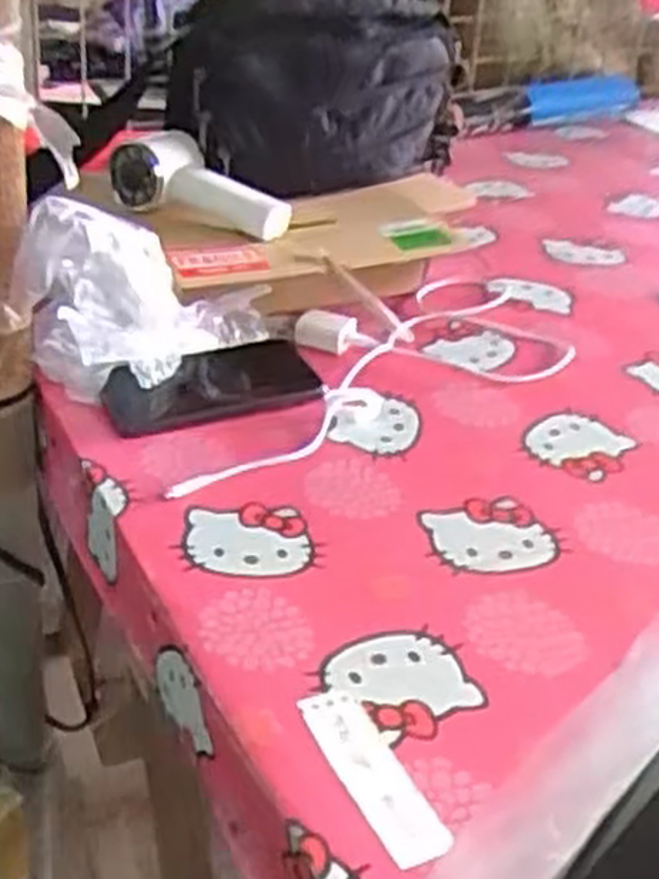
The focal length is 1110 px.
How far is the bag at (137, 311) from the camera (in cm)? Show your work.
Opposite edges: (10, 297), (258, 295)
True size ≈ 18.3 cm
Apparent size = √((258 − 10)² + (297 − 295)²) = 248 px
Depth = focal length × true size ÷ apparent size = 1110 × 18.3 ÷ 248 = 81.9 cm
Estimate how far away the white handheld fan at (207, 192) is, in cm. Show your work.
Opposite edges: (108, 165), (292, 209)
True size ≈ 16.1 cm
Apparent size = √((292 − 108)² + (209 − 165)²) = 189 px
Depth = focal length × true size ÷ apparent size = 1110 × 16.1 ÷ 189 = 94.6 cm
